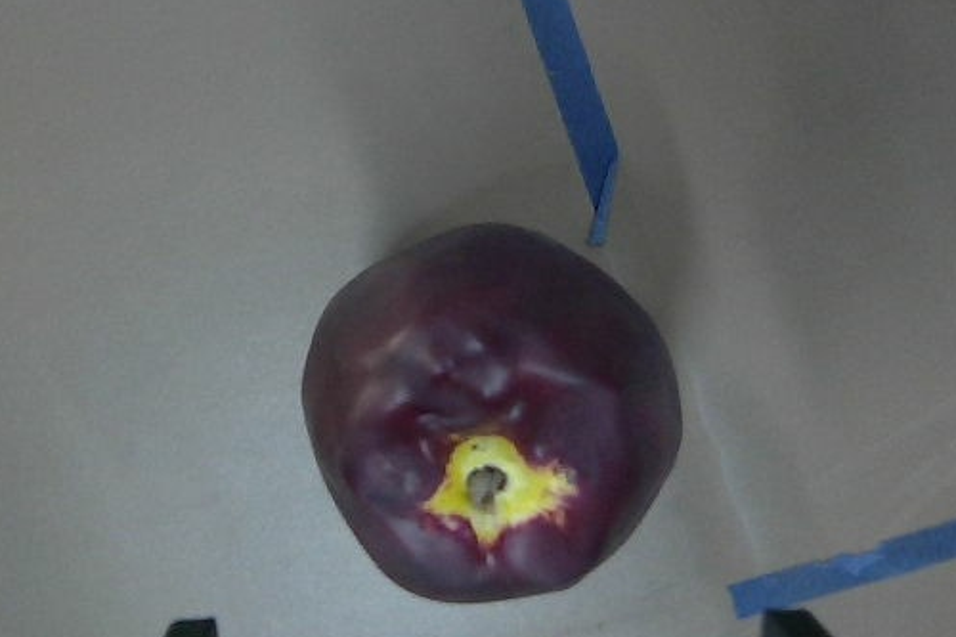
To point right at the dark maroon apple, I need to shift 0 centimeters to the right and 4 centimeters up.
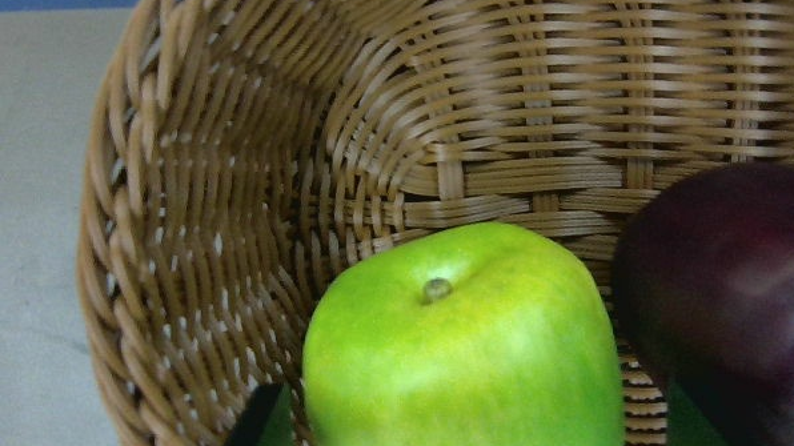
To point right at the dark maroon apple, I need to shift 6 centimeters to the right and 4 centimeters up.
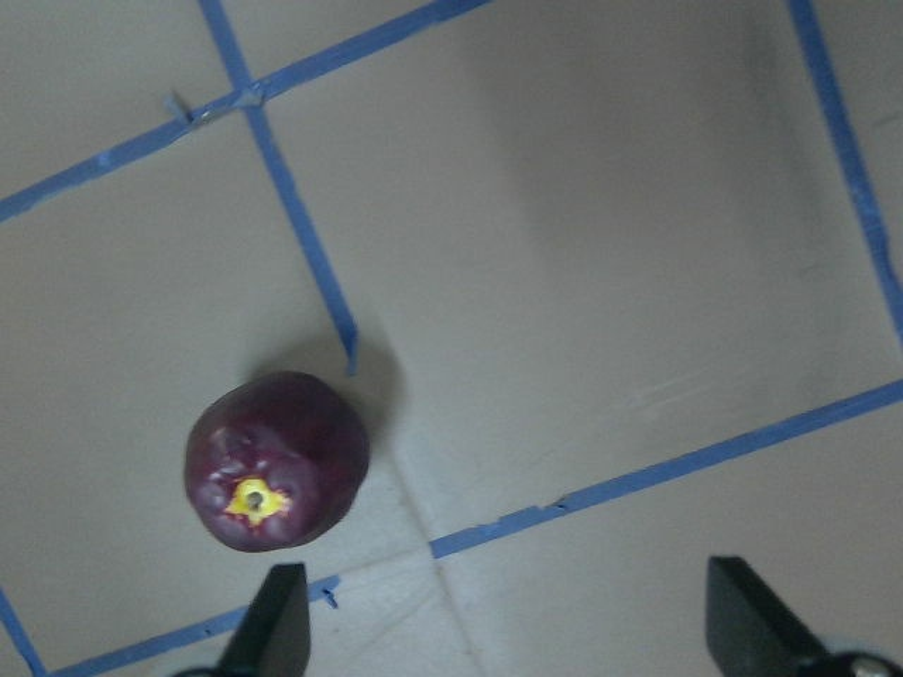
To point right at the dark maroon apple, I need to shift 8 centimeters to the left and 0 centimeters up.
